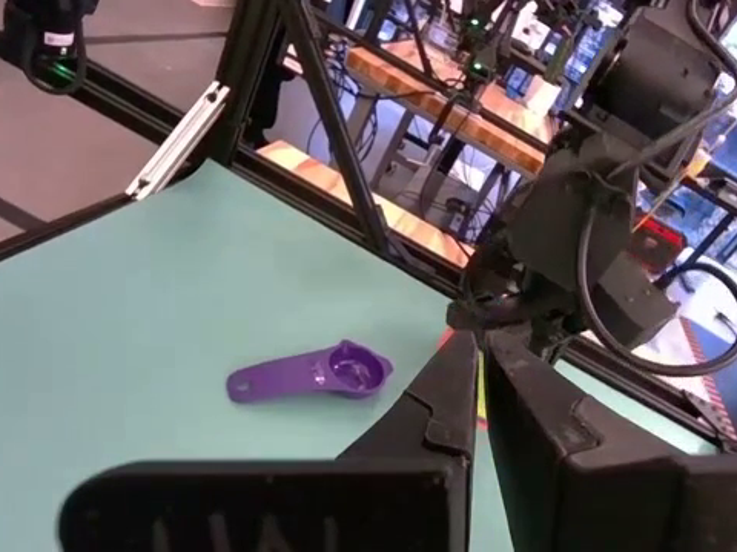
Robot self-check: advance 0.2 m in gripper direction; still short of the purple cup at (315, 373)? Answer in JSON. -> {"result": true}
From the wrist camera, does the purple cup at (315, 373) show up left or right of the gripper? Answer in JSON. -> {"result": "left"}
